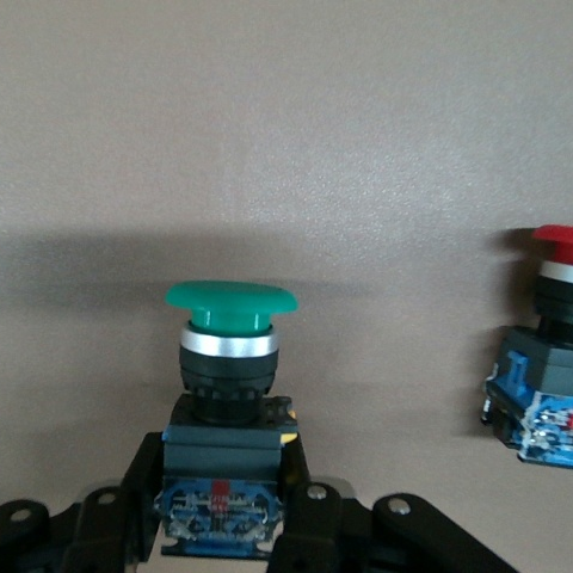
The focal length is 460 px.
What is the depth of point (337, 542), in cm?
9.3
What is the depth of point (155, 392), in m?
0.172
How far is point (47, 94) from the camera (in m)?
0.158
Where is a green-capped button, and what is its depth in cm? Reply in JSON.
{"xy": [227, 309], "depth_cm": 13.1}
